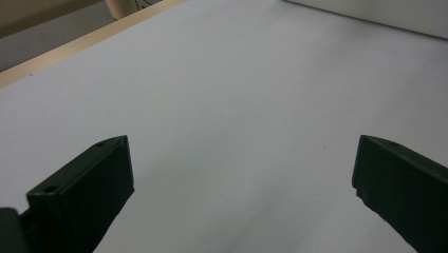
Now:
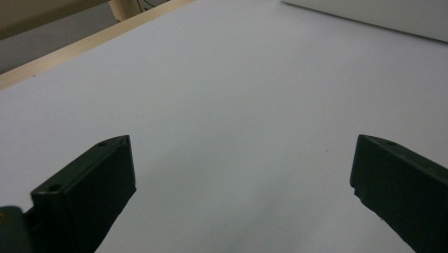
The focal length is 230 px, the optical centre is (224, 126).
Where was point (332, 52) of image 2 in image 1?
[329, 48]
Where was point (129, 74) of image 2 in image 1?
[126, 72]
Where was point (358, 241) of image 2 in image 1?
[355, 236]
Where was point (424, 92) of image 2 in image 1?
[420, 88]
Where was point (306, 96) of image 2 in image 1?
[304, 93]
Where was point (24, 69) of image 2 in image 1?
[21, 68]
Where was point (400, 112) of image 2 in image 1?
[397, 108]
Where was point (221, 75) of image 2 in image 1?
[218, 73]
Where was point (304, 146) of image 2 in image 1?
[302, 142]
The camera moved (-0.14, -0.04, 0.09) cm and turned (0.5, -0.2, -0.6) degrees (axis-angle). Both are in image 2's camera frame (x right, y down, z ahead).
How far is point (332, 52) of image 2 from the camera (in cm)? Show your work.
In image 1: (329, 48)
Lens distortion: small
With the camera's turn undone = (329, 48) rotated by (-0.5, 0.2, 0.6) degrees = (330, 51)
Shift in x = 330 − 332 = -2 px, too small to triangulate
Estimated depth ≈ 29.7 cm
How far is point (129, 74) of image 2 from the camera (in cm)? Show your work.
In image 1: (126, 72)
Lens distortion: small
With the camera's turn undone = (126, 72) rotated by (-0.5, 0.2, 0.6) degrees = (128, 73)
Shift in x = 128 − 129 = -1 px, too small to triangulate
Estimated depth ≈ 29.8 cm
